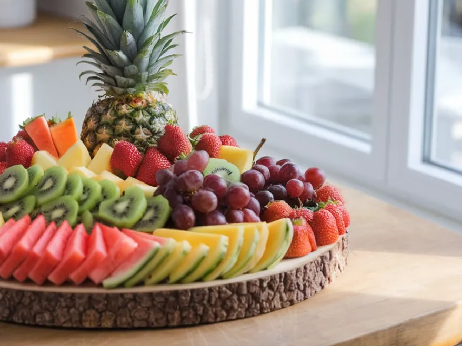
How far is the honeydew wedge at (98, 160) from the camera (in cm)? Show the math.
Edge pixels: (112, 148), (95, 173)
Physical span: about 3.3 cm
Span in the image = sqrt((112 - 95)^2 + (173 - 148)^2) = 30 px
Focal length: about 1510 px
Distance = focal length * physical span / span in the image = 1510 * 3.3 / 30 = 166.1 cm
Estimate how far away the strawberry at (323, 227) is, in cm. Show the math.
Edge pixels: (319, 209), (330, 244)
Physical span: about 3.7 cm
Span in the image = sqrt((330 - 319)^2 + (244 - 209)^2) = 37 px
Distance = focal length * physical span / span in the image = 1510 * 3.7 / 37 = 151.0 cm
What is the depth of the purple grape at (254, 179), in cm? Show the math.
Edge pixels: (245, 171), (262, 189)
Physical span: about 2.5 cm
Span in the image = sqrt((262 - 245)^2 + (189 - 171)^2) = 25 px
Distance = focal length * physical span / span in the image = 1510 * 2.5 / 25 = 151.0 cm
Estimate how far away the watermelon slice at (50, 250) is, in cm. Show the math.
Edge pixels: (71, 227), (34, 282)
Physical span: about 6.3 cm
Span in the image = sqrt((71 - 34)^2 + (282 - 227)^2) = 66 px
Distance = focal length * physical span / span in the image = 1510 * 6.3 / 66 = 144.1 cm
